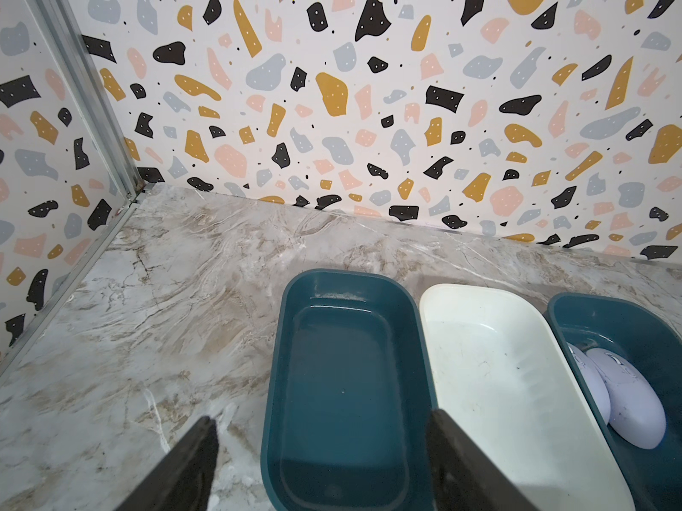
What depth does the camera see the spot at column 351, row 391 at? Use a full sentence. Seen from the camera, the spot at column 351, row 391 lies at a depth of 336 mm.
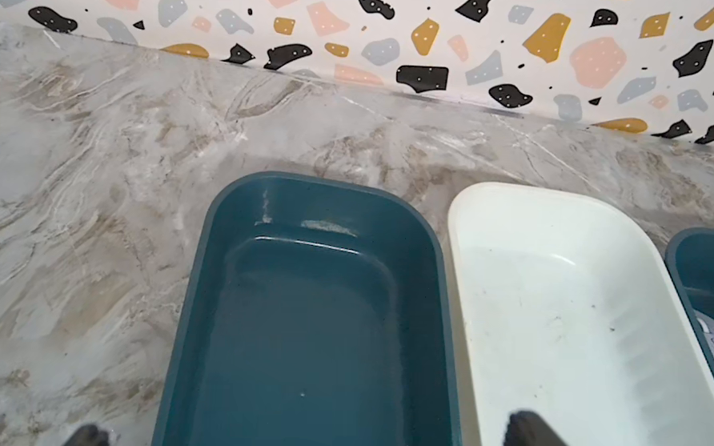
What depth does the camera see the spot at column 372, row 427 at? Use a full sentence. Seen from the camera, the spot at column 372, row 427 lies at a depth of 373 mm.
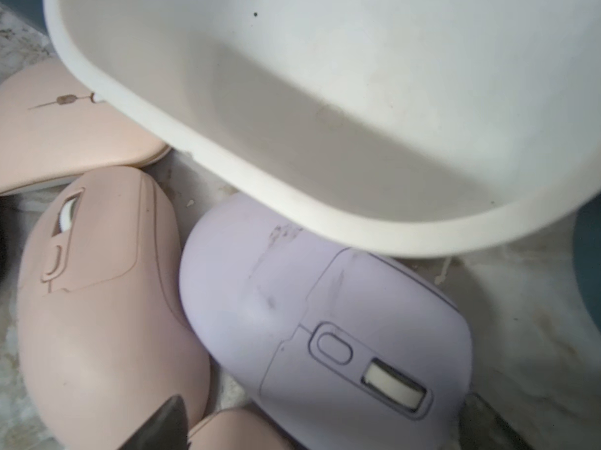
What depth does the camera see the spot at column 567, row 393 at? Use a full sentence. Seen from the camera, the spot at column 567, row 393 lies at a depth of 99 mm.
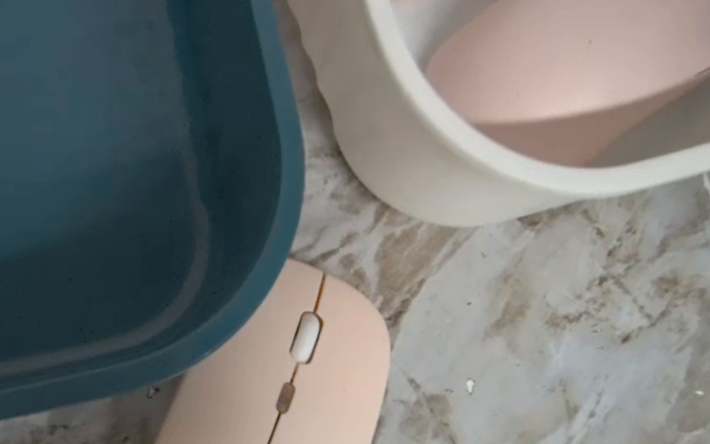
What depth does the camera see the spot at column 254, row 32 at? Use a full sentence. Seen from the camera, the spot at column 254, row 32 lies at a depth of 141 mm.
